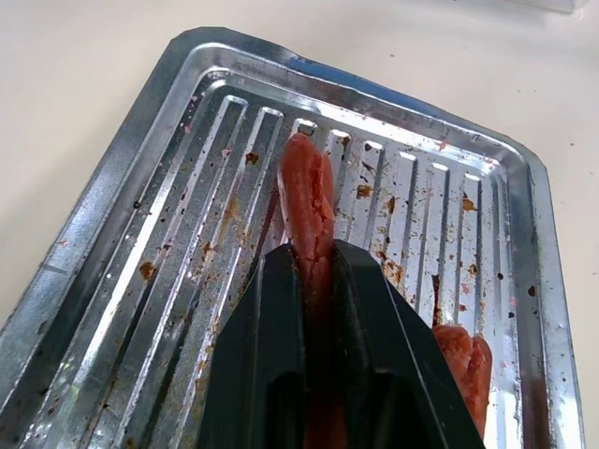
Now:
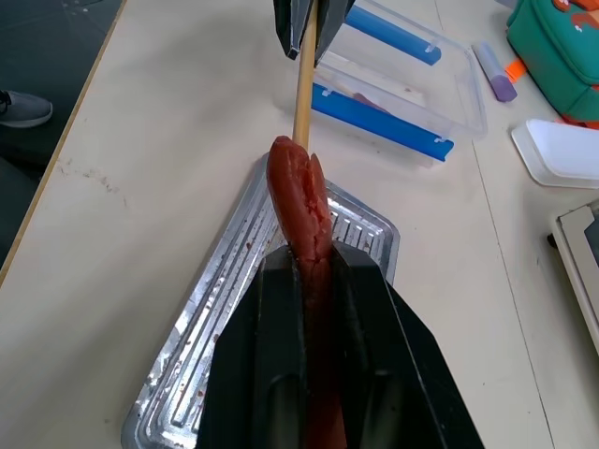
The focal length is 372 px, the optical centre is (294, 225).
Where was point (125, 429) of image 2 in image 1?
out of view
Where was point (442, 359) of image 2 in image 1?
on the gripper
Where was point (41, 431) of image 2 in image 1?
out of view
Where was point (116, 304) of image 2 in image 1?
out of view
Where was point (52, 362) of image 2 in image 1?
out of view
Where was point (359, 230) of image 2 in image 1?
[443, 172]
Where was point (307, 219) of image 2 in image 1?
moved
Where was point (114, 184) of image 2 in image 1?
out of view
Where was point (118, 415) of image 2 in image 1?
out of view
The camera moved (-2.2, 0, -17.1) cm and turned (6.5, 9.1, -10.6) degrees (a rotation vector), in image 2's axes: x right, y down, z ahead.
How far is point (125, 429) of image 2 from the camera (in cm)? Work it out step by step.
Match in image 1: out of view, so can't triangulate
Estimated depth ~ 17.9 cm
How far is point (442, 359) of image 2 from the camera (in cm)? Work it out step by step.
Match in image 1: it moves with the camera, so can't triangulate
Estimated depth ~ 6.2 cm
